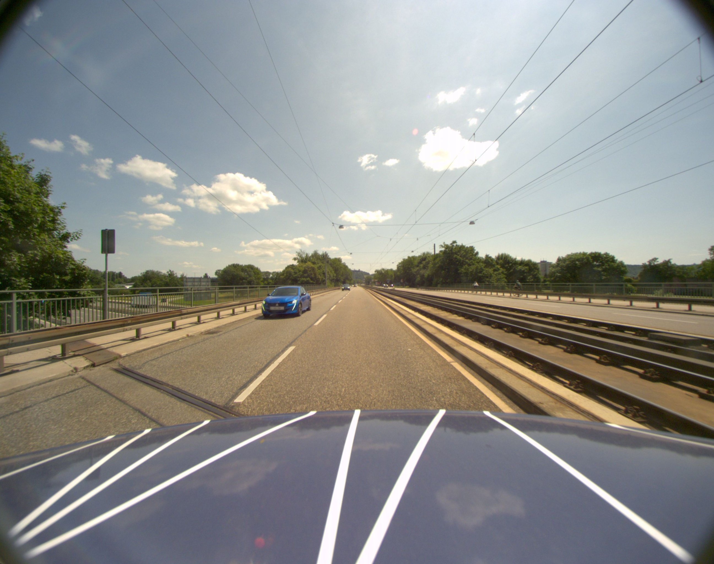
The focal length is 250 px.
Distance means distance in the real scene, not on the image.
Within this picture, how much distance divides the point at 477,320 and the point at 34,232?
16.0 metres

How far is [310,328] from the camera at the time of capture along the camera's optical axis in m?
9.28

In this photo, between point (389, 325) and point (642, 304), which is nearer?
point (389, 325)

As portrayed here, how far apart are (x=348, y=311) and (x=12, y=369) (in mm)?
11513

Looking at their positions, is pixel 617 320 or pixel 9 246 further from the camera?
pixel 617 320

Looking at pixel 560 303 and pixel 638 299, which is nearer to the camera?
pixel 638 299

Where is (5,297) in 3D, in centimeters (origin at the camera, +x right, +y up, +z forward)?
(-936, -34, 666)

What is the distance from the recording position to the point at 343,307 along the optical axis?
54.0 feet

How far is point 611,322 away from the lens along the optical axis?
1038 centimetres

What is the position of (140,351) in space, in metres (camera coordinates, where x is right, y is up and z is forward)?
(-5.44, -1.67, 6.26)

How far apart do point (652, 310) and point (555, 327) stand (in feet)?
37.4

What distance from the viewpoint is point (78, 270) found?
1002 centimetres

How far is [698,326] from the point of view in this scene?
9.73 metres

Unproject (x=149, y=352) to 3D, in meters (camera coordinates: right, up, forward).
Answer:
(-5.17, -1.68, 6.22)

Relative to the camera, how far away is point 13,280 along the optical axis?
8094mm

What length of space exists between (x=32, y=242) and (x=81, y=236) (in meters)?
2.53

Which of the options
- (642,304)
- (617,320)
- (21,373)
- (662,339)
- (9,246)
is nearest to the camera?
(21,373)

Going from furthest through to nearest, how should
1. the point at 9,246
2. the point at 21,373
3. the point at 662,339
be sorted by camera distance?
the point at 9,246, the point at 662,339, the point at 21,373

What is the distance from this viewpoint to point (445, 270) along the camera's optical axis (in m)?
60.1

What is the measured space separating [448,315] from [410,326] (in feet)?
12.6

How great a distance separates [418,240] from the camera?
2989 centimetres

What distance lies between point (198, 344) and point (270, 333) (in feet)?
6.92

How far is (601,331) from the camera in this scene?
775cm
